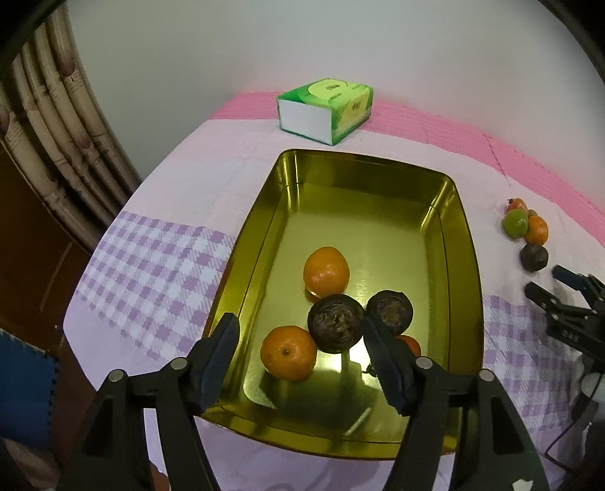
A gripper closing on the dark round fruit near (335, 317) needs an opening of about 3.9 cm.
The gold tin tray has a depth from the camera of 21.8 cm.
